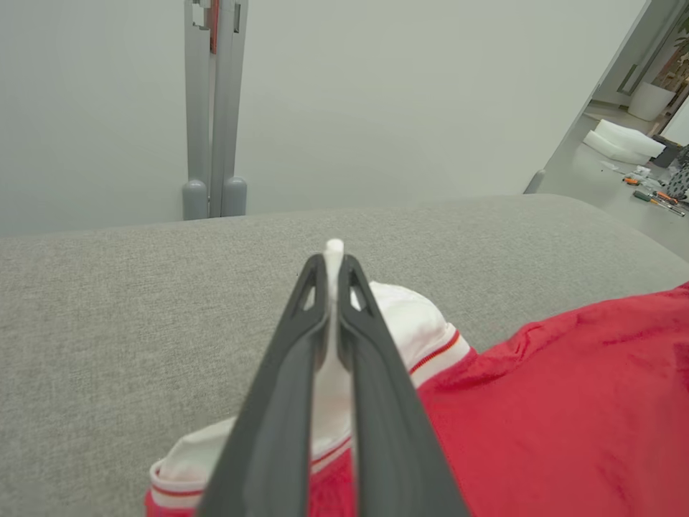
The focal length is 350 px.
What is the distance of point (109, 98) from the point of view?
0.43m

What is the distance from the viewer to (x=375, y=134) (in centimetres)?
68.6

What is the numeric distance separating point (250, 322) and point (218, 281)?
1.72 inches

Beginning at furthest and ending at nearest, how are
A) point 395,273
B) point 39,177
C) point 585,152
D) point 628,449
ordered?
point 585,152 > point 39,177 > point 395,273 > point 628,449

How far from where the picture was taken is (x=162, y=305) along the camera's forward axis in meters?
0.21

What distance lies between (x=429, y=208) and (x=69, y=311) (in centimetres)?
35.7

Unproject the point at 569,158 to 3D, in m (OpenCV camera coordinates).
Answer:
(1.474, -0.659, 2.342)

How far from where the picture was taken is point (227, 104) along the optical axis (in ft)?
1.69

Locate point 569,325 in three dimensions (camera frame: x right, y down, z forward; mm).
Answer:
(168, 50, 271)

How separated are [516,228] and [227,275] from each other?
0.34 metres

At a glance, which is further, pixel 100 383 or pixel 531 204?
pixel 531 204

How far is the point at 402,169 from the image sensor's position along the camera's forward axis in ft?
2.60

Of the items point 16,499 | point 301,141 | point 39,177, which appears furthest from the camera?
point 301,141

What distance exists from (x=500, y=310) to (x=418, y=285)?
0.220ft

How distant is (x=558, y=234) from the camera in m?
0.44

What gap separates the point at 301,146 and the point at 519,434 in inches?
21.51

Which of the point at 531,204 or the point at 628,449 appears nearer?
the point at 628,449

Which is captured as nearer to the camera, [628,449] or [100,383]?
[100,383]

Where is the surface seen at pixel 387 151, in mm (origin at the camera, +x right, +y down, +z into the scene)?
(91, -225, 730)

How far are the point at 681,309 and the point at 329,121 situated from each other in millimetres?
526

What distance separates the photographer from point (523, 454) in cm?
19.3

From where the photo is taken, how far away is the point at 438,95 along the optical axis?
2.297 ft

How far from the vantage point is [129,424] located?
0.511 feet
